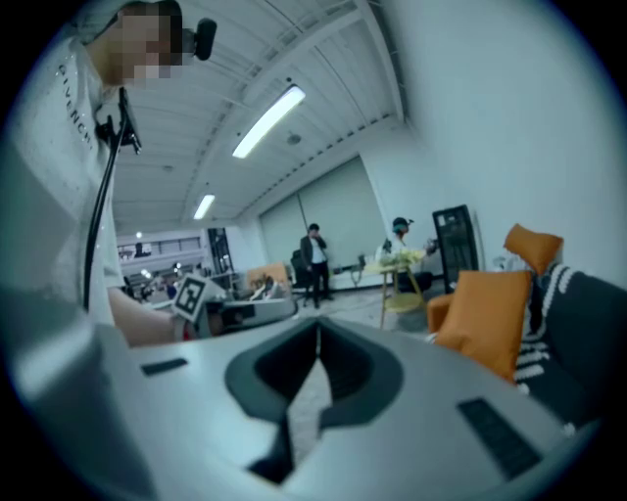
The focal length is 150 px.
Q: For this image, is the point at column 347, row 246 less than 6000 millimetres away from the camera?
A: yes
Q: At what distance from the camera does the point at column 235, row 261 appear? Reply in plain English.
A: Along the camera's viewing axis, the point at column 235, row 261 is 521.1 centimetres out.
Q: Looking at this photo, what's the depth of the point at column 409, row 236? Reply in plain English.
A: Along the camera's viewing axis, the point at column 409, row 236 is 213.7 centimetres out.
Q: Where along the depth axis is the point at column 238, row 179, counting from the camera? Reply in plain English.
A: The range from the camera to the point at column 238, row 179 is 275.7 centimetres.
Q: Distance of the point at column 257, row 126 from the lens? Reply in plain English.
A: From the lens, the point at column 257, row 126 is about 131.2 centimetres away.
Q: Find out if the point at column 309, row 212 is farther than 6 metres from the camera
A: no
